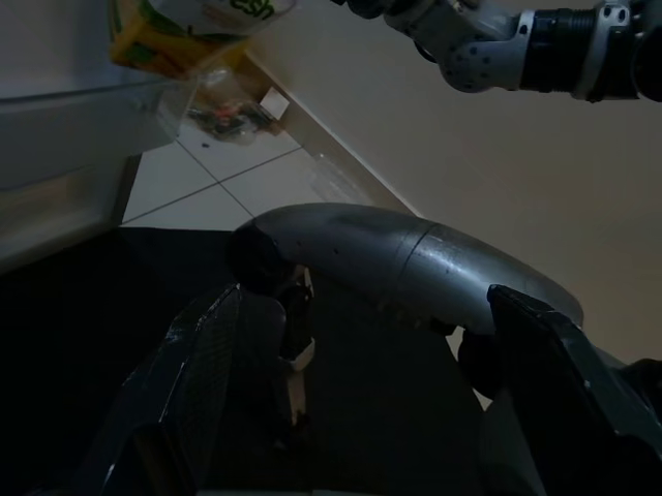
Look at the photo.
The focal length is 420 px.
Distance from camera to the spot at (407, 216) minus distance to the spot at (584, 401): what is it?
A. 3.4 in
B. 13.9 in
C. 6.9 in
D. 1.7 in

B.

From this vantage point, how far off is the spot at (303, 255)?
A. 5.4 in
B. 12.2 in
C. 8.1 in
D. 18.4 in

D.

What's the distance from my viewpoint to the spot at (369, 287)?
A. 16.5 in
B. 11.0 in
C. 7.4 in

A.

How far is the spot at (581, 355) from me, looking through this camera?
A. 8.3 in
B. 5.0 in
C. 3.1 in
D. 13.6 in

C.

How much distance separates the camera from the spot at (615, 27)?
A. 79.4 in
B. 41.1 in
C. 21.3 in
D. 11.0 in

D.

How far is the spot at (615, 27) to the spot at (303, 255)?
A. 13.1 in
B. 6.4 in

A.

